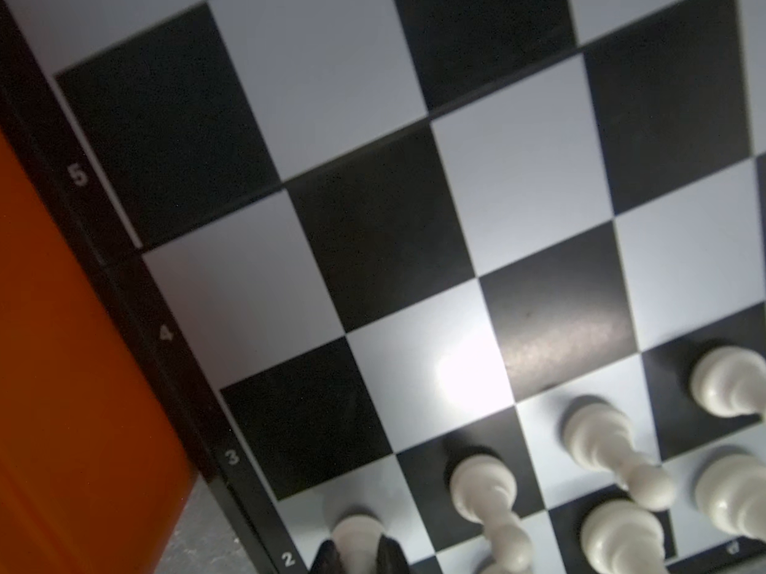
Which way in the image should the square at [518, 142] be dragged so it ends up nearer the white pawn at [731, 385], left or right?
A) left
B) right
B
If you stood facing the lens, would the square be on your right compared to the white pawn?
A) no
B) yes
B
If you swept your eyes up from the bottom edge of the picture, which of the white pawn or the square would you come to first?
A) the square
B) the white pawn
B
